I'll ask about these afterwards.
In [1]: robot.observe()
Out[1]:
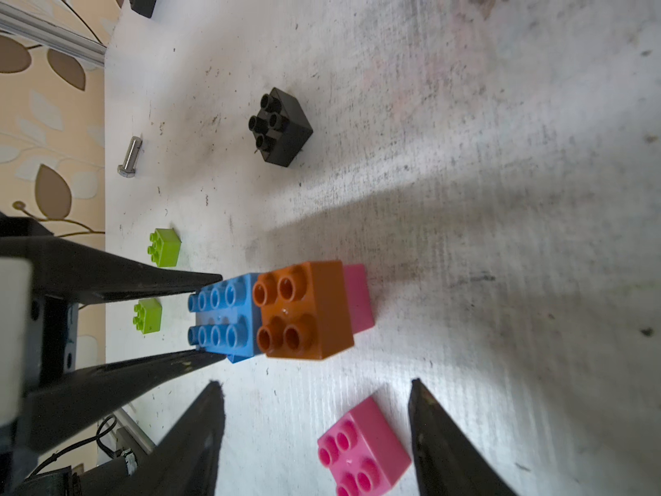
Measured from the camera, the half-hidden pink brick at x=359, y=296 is 14cm away.
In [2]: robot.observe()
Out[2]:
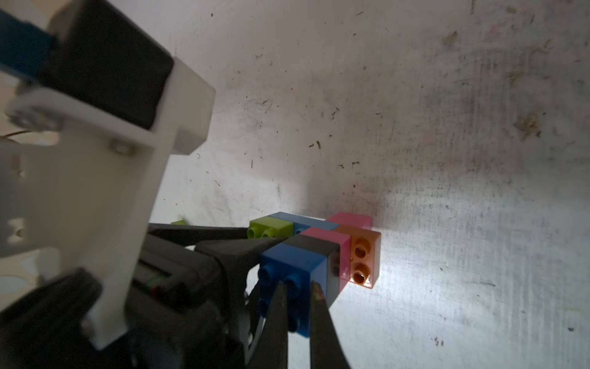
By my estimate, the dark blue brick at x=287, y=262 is 10cm from the camera.
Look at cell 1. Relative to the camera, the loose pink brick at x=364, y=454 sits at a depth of 13cm.
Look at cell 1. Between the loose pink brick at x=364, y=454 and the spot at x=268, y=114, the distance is 18cm.
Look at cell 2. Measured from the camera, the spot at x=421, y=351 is 18cm away.
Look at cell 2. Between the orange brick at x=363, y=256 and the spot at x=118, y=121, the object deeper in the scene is the orange brick at x=363, y=256.
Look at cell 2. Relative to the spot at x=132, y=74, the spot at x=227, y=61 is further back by 21cm.
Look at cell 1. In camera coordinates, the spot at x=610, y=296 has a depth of 9cm.
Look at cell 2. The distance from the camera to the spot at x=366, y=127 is 19cm.
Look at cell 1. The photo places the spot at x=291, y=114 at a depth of 17cm.
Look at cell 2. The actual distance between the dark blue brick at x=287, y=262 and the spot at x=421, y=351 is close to 17cm.
